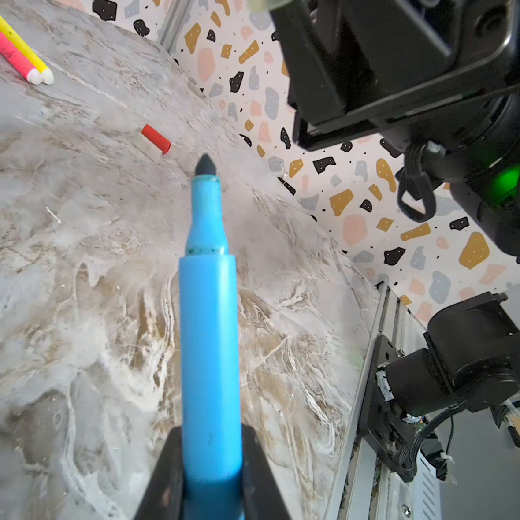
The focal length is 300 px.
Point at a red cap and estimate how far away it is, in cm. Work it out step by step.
Location: (157, 139)
Edge pixels: (144, 127), (169, 150)
Apparent size = √((169 − 144)² + (150 − 127)²) = 34 px
Actual size ≈ 4.2 cm
Distance = focal length × actual size / apparent size = 300 × 4.2 / 34 = 37.1 cm
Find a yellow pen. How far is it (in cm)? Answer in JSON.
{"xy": [18, 42], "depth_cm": 32.5}
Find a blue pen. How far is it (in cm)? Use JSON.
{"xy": [208, 329], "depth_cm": 6.8}
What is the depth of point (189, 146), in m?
0.46
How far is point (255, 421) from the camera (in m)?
0.24
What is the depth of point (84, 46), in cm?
45.0
